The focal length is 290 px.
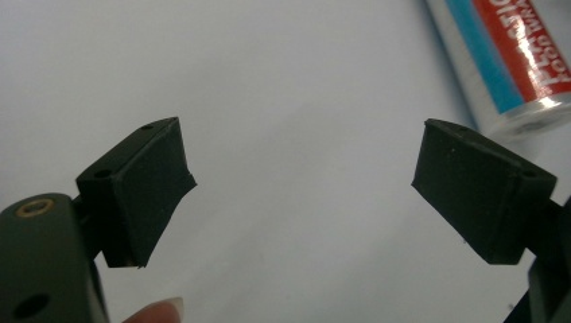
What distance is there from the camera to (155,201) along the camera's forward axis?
0.08 m

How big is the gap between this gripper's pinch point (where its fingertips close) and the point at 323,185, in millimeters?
98

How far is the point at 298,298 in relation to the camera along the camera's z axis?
17.4 centimetres

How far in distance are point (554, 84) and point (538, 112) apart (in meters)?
0.02

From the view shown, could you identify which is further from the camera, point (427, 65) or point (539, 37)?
point (427, 65)

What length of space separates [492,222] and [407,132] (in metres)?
0.16

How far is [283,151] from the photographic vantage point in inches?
8.06

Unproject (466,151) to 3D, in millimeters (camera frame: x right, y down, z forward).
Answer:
(49, -3, 79)

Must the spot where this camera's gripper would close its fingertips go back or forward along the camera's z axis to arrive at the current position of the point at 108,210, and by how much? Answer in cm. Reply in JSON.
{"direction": "back", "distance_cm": 3.9}

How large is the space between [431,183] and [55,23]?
267mm

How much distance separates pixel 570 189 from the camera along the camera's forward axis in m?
0.23

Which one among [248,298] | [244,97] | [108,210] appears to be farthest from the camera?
[244,97]

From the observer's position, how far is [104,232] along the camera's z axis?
0.234 ft

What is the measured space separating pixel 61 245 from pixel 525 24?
28.0 cm

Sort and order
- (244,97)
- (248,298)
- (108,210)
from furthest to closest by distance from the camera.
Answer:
(244,97) → (248,298) → (108,210)

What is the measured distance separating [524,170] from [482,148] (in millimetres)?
10

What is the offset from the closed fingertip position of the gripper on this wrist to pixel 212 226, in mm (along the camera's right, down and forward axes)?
(-50, 45, 72)

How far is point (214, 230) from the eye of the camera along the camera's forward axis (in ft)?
0.59

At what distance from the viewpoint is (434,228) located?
7.96 inches

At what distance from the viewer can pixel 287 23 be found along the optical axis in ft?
0.80

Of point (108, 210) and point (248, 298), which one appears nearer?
point (108, 210)

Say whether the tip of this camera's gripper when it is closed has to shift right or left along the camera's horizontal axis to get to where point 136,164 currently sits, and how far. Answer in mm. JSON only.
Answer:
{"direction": "left", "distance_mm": 42}

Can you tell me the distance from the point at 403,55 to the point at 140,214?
0.798ft

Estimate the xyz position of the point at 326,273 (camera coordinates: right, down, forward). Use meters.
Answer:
(0.025, 0.070, 0.181)

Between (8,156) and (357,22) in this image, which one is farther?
(357,22)

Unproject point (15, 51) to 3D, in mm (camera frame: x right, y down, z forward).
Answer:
(-184, -75, 198)

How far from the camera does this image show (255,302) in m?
0.17
